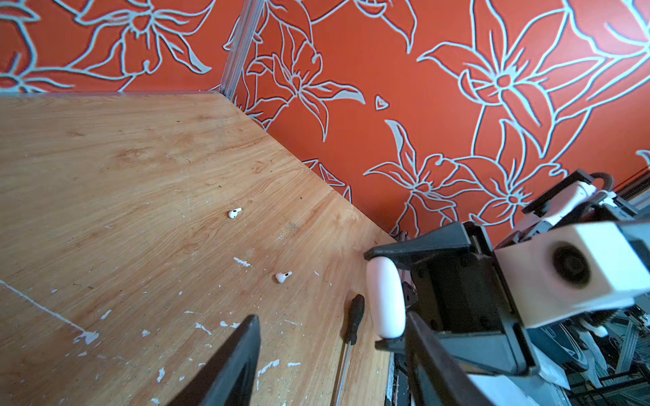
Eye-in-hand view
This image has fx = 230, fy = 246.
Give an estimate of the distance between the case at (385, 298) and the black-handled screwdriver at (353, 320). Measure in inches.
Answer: 11.3 in.
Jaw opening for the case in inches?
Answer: 0.9 in.
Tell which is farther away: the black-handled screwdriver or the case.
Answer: The black-handled screwdriver.
